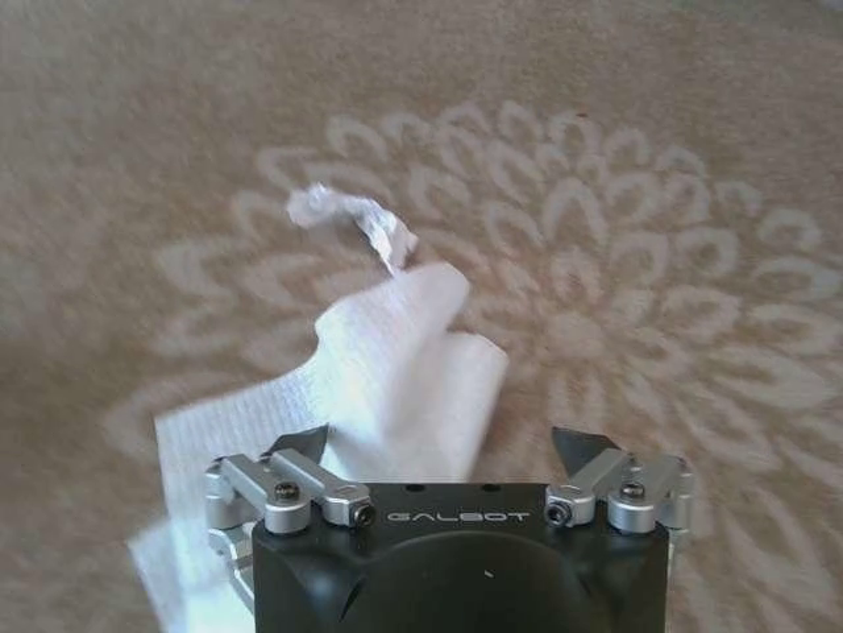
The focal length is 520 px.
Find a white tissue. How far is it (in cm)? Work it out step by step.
Location: (318, 205)
Edge pixels: (294, 191), (411, 252)
Apparent size = √((411 - 294)² + (252 - 191)²) = 132 px
Actual size ≈ 7.7 cm
Depth = focal length × actual size / apparent size = 520 × 7.7 / 132 = 30.3 cm
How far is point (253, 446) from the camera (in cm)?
22.4
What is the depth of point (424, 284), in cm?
27.7
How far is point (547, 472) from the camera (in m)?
0.23
